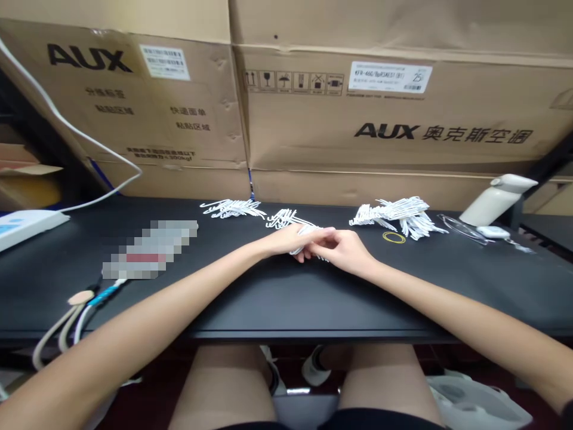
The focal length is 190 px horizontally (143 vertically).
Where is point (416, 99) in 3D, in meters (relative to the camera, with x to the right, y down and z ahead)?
(0.245, -0.290, 0.329)

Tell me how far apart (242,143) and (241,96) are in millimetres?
110

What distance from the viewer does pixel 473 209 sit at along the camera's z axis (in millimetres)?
449

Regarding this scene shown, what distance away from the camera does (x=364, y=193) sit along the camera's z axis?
51.7 cm

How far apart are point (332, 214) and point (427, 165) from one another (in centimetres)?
30.5

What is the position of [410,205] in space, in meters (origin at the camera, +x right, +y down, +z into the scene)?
(0.289, -0.031, 0.408)

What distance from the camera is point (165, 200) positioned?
57.5 cm

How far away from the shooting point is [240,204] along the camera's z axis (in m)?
0.49

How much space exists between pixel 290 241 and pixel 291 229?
43 mm

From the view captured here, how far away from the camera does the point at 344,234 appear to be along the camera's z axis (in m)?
0.28

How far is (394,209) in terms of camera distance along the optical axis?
398 millimetres

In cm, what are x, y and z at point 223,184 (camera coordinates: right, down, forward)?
(-16.4, -10.6, 52.3)

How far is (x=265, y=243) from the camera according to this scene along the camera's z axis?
0.28m

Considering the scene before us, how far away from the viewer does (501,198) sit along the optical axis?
1.298 ft

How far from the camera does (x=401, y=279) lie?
0.768 ft
